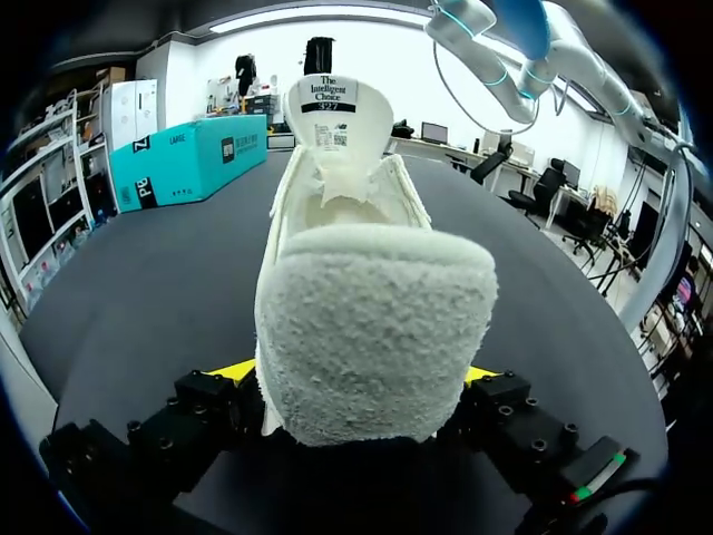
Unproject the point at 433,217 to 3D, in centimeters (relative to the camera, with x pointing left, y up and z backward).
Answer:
(-12.4, 8.7, -34.7)

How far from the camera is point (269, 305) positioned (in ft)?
0.17

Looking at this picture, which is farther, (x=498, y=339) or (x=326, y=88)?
(x=498, y=339)

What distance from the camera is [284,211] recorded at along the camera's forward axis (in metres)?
0.11

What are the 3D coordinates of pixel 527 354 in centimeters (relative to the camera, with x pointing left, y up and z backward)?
(-14.5, -6.8, -14.9)

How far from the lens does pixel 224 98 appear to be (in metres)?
2.26

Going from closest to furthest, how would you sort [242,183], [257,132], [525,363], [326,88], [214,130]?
1. [326,88]
2. [525,363]
3. [214,130]
4. [242,183]
5. [257,132]

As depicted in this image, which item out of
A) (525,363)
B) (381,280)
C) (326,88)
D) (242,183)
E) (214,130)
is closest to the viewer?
(381,280)

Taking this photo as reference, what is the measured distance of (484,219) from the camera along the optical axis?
0.38 metres

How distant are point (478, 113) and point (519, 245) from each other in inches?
134.74

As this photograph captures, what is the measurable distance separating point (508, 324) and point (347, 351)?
0.19 metres

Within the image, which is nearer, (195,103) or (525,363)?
(525,363)

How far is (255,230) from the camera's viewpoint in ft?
0.90

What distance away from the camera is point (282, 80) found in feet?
7.23

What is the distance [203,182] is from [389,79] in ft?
10.09

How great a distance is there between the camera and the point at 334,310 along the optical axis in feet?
0.16

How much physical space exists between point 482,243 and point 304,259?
0.32 m

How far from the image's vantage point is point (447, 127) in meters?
2.46

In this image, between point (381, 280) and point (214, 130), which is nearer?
point (381, 280)

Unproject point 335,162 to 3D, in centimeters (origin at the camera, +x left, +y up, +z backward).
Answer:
(1.2, 7.1, -13.9)

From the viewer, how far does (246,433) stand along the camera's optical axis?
65 mm

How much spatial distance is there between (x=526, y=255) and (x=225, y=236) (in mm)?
420

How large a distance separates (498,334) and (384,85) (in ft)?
10.68
